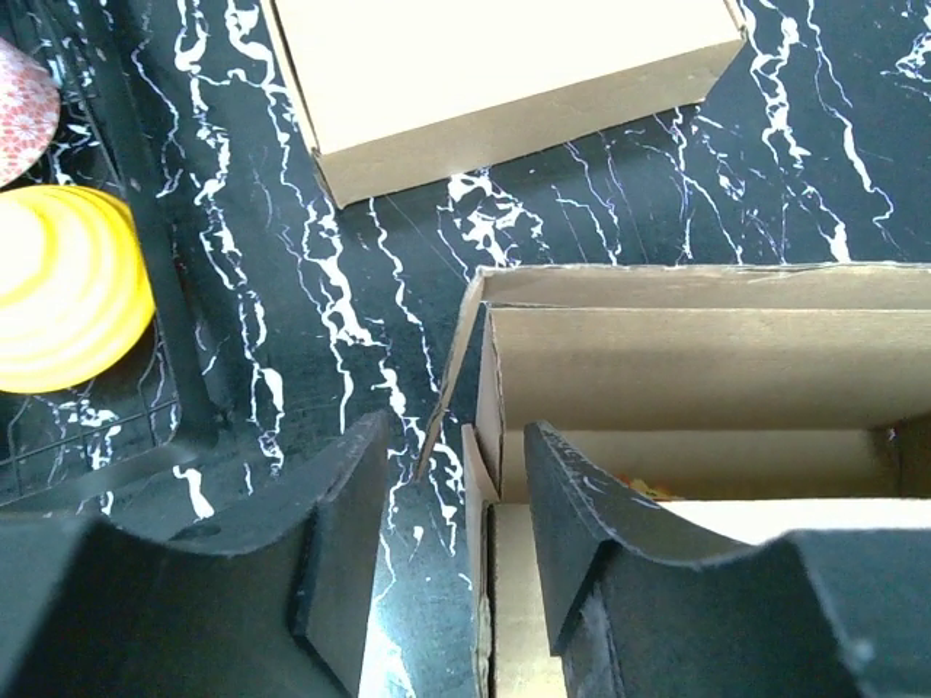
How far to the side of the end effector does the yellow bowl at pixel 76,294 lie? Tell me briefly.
Estimate: 20.2 centimeters left.

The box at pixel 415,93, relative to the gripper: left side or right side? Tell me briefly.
Pretty sure it's left.

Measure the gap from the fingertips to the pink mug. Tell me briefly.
36.3 centimeters.

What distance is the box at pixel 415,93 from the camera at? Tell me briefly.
The camera is 31.4 centimeters from the box at pixel 415,93.

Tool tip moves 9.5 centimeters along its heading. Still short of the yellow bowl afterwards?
yes

